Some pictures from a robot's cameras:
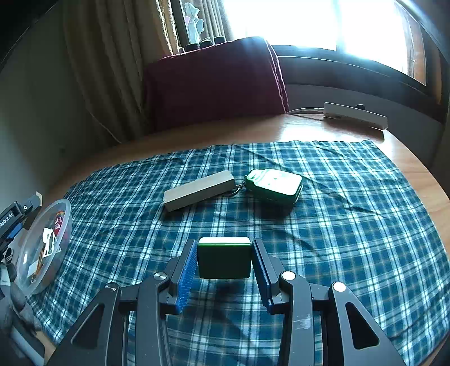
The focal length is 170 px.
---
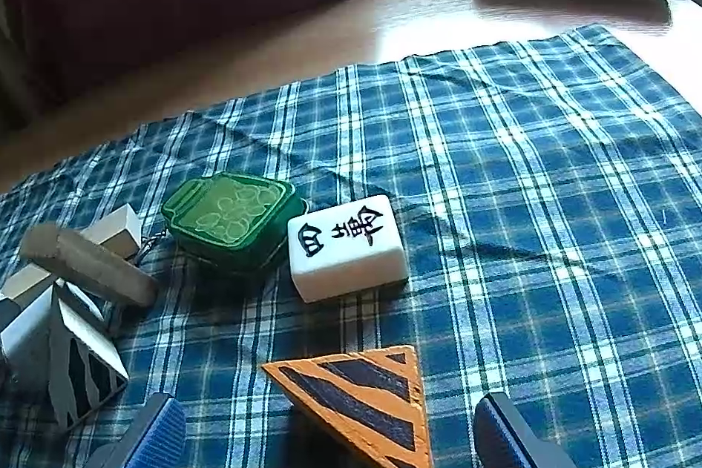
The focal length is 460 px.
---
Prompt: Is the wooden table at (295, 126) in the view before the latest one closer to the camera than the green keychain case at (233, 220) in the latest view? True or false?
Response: False

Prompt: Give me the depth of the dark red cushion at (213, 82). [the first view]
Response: 40.6 centimeters

